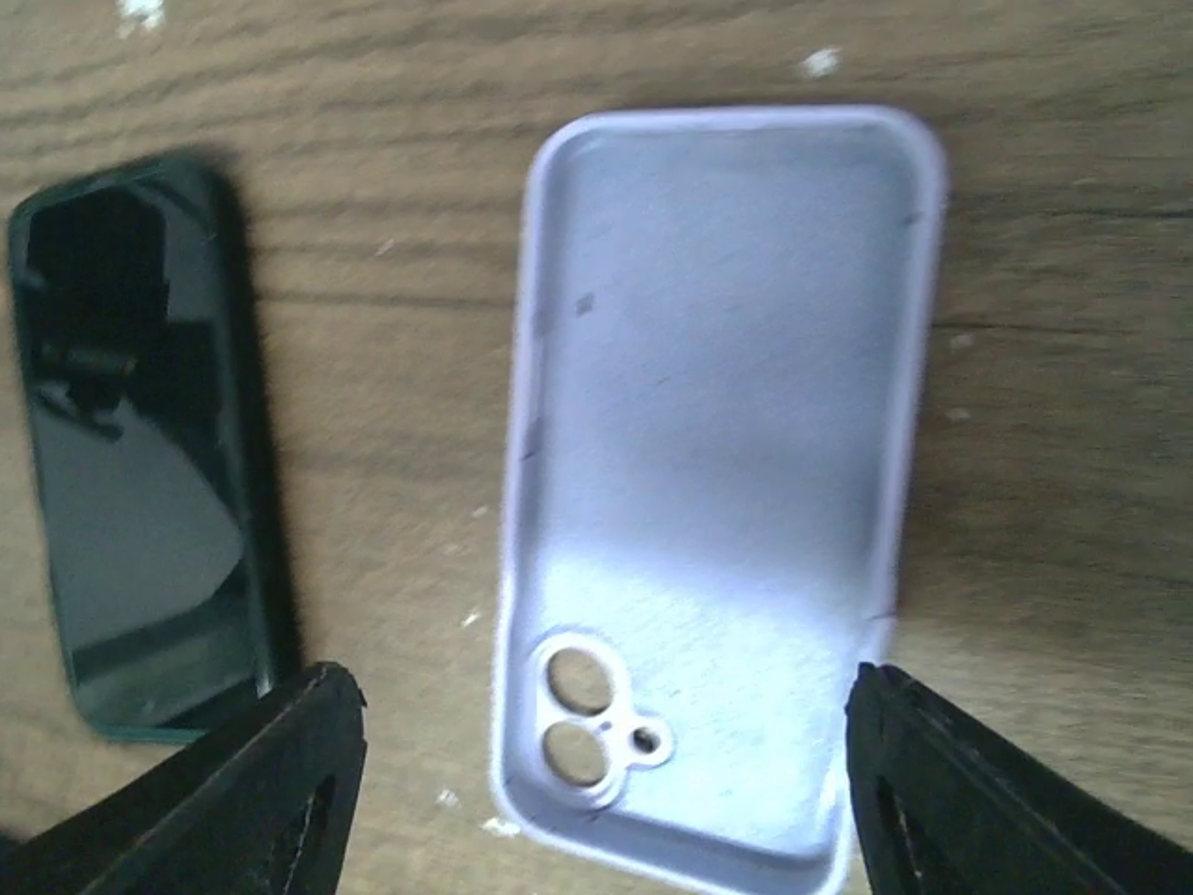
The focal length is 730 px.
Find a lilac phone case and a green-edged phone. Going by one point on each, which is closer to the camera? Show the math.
Lilac phone case: at (720, 448), depth ~ 14.8 cm
Green-edged phone: at (140, 448), depth ~ 18.8 cm
Compare the depths: 14.8 < 18.8
Closer: lilac phone case
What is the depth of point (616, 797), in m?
0.161
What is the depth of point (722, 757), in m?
0.154
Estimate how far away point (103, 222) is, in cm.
18.7
